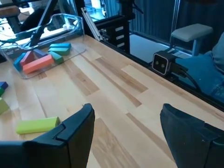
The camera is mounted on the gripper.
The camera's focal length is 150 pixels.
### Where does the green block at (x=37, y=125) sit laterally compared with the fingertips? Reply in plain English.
Close to 15 cm to the left.

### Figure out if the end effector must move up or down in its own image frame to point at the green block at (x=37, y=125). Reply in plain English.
Should be down.

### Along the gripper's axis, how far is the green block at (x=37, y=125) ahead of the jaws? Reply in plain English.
About 14 cm.

